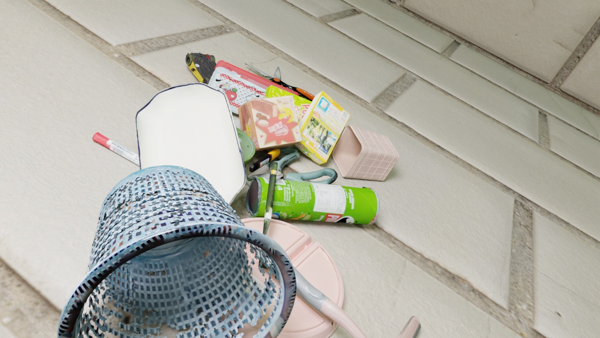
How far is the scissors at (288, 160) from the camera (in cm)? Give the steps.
Opposite edges: (249, 169), (337, 175)
True size across the view ≈ 16.9 cm
Size in the image = √((337 - 249)² + (175 - 169)²) = 88 px
Focal length ≈ 430 px
Depth = focal length × true size / size in the image = 430 × 16.9 / 88 = 82.6 cm
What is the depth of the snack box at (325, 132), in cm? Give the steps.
Opposite edges: (334, 100), (305, 155)
True size across the view ≈ 13.4 cm
Size in the image = √((334 - 305)² + (155 - 100)²) = 62 px
Depth = focal length × true size / size in the image = 430 × 13.4 / 62 = 92.9 cm
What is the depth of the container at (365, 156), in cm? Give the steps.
Opposite edges: (332, 154), (399, 154)
True size across the view ≈ 14.8 cm
Size in the image = 399 - 332 = 67 px
Depth = focal length × true size / size in the image = 430 × 14.8 / 67 = 95.0 cm
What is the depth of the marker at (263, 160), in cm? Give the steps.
Opposite edges: (250, 171), (279, 149)
True size across the view ≈ 6.9 cm
Size in the image = √((279 - 250)² + (171 - 149)²) = 36 px
Depth = focal length × true size / size in the image = 430 × 6.9 / 36 = 82.4 cm
